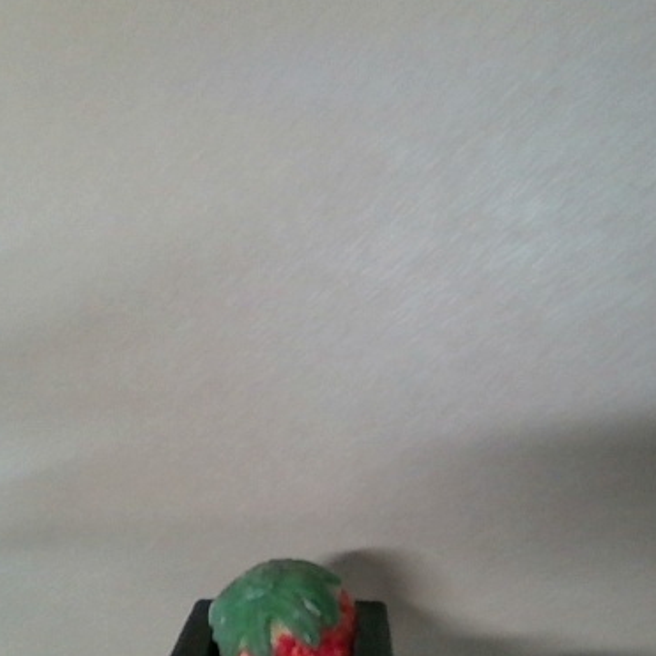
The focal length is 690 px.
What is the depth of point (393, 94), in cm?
15.3
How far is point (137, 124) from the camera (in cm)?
18.3
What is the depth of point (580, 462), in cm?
14.3
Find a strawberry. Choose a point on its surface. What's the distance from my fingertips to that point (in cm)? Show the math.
Where the fingertips would meet: at (293, 642), depth ~ 16.4 cm
Strawberry: at (282, 621), depth ~ 12.5 cm
Ahead = object depth - fingertip depth = 12.5 - 16.4 = -3.9 cm
Right of the fingertips ~ 0.0 cm
Down from the fingertips ~ -1.8 cm
Straight-line distance = sqrt(ahead**2 + right**2 + down**2) = sqrt((-3.9)**2 + 0.0**2 + (-1.8)**2) = 4.3 cm
